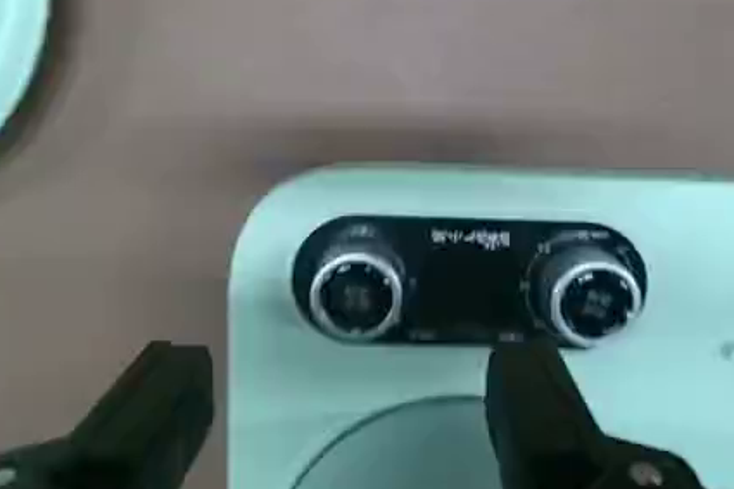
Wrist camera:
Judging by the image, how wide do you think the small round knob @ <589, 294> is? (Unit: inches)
1.3

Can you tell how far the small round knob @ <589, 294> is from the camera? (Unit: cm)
23.4

